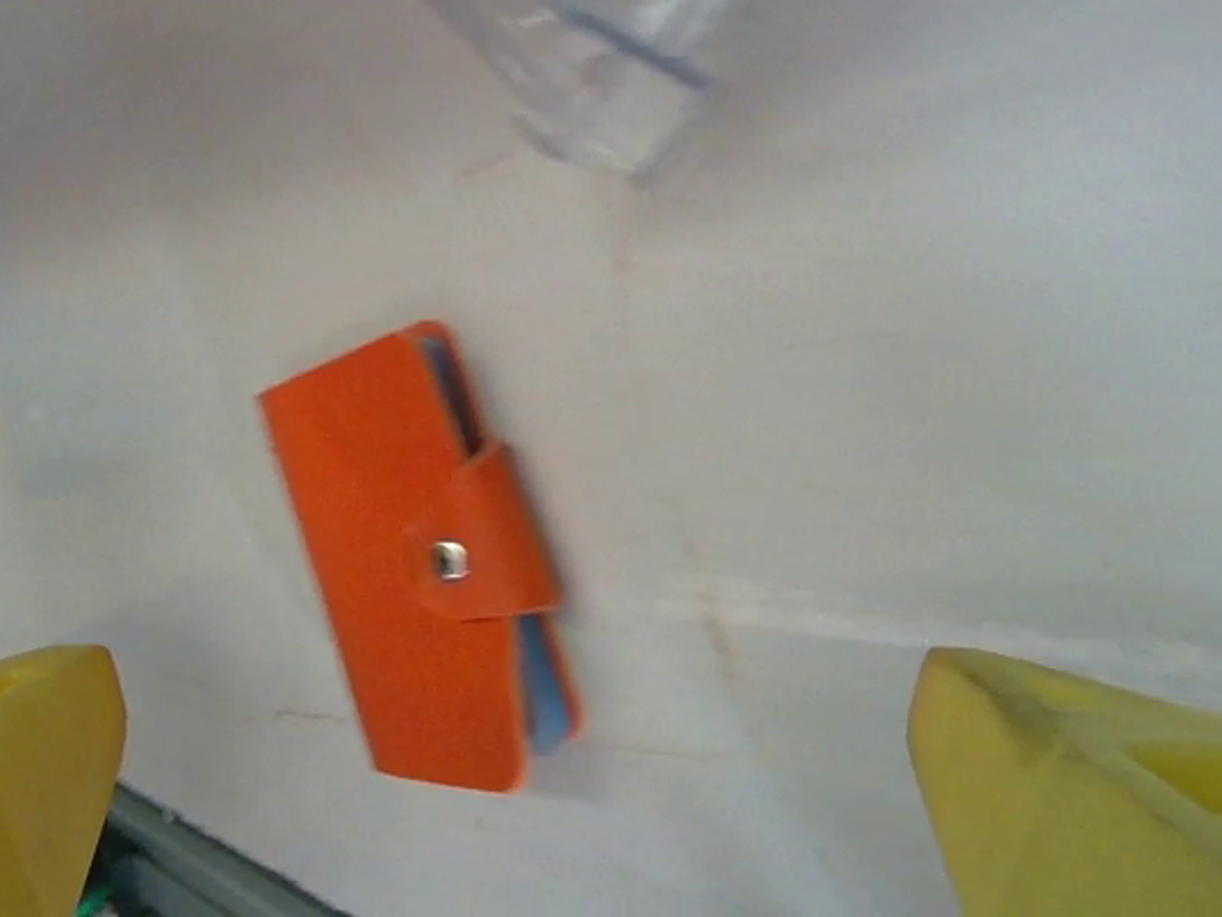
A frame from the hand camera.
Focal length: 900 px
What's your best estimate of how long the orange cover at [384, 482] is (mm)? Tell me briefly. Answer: It's about 103 millimeters long.
